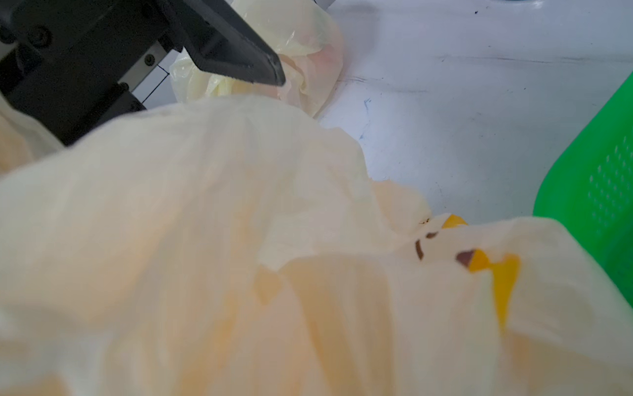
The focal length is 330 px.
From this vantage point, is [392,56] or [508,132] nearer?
[508,132]

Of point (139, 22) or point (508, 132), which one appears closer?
point (139, 22)

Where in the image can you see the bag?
(242, 295)

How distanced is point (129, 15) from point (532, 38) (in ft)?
1.246

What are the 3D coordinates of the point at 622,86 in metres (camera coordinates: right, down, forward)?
(0.191, -0.065, 0.191)

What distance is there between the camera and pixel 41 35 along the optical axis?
13.5cm

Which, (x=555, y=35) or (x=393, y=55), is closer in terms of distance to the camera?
(x=555, y=35)

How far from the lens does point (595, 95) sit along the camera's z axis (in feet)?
0.932

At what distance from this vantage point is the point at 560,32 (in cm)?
33.0

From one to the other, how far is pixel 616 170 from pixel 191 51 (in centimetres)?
26.9

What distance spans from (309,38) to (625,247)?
0.414 m

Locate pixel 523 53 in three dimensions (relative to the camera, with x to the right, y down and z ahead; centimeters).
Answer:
(22.5, -14.5, 34.3)

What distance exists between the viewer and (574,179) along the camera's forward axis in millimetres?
190

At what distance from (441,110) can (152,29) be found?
0.302 m

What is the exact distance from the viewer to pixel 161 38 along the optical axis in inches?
6.90

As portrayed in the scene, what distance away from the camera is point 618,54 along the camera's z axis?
0.287m

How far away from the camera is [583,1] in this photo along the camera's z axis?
0.329 metres

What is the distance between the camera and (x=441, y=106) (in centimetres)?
37.4
